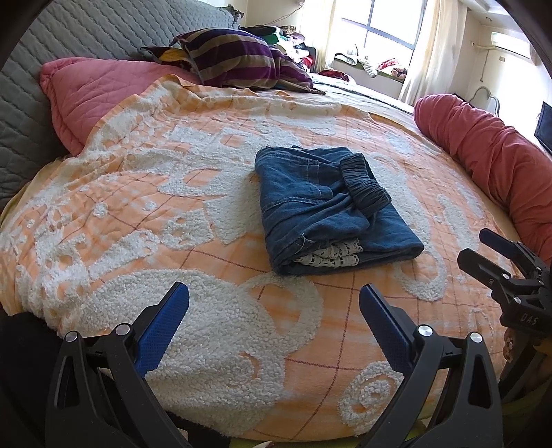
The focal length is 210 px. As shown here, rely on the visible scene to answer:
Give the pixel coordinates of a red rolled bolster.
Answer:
(490, 155)

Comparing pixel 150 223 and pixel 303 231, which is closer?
pixel 303 231

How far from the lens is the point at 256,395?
0.389ft

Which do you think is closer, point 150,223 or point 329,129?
point 150,223

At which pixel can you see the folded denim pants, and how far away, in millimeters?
[331,210], 187 millimeters

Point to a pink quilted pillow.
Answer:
(100, 90)

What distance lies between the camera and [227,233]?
22.0cm

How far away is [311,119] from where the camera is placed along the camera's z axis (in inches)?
20.35

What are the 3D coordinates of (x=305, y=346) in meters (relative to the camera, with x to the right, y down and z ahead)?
(0.025, 0.094, 0.147)

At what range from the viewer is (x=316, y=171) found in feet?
0.839

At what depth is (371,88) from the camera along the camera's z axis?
218.7 cm

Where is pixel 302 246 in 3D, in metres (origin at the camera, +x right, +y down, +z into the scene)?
(0.022, 0.015, 0.164)

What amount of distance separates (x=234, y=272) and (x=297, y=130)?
383mm

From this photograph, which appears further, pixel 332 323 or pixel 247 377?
pixel 332 323

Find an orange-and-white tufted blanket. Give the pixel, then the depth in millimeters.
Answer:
(138, 207), 224 millimeters

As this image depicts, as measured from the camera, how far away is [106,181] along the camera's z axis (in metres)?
0.250

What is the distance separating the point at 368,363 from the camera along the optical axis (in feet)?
0.448

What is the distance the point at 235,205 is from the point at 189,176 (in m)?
0.099

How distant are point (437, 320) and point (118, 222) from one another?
1.237ft

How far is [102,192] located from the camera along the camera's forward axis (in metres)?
0.228

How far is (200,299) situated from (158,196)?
0.158m
